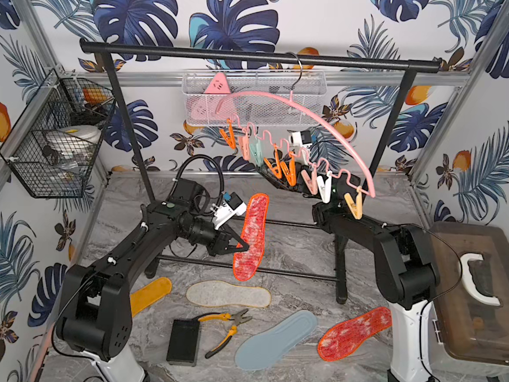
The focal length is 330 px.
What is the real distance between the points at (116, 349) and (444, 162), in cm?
112.4
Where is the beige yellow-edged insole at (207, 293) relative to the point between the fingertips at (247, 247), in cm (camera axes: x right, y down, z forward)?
-11.3, 14.7, 12.0
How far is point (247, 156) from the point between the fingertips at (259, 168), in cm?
4.6
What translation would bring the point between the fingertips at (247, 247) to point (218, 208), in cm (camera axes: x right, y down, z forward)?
-6.8, -9.5, -5.9
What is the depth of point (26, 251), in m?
0.839
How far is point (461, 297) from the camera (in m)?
0.729
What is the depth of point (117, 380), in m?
0.583
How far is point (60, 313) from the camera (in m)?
0.479
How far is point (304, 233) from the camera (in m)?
1.075
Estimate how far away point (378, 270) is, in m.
0.607
